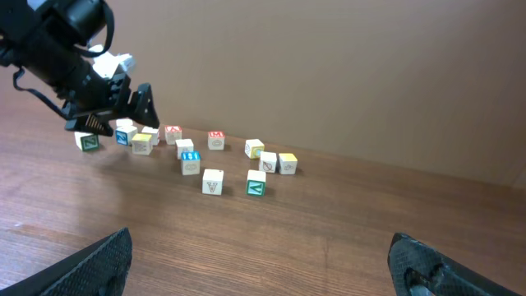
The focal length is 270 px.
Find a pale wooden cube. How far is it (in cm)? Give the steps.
Location: (191, 157)
Endpoints: (190, 152), (190, 174)
Size in pixels = 174 - 152 = 22 px
True size ≈ 3.9 cm
Depth = focal length * true size / size in pixels = 270 * 3.9 / 22 = 47.9 cm
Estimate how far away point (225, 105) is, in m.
0.627
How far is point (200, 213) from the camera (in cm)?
38.8
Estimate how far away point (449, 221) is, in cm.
45.6
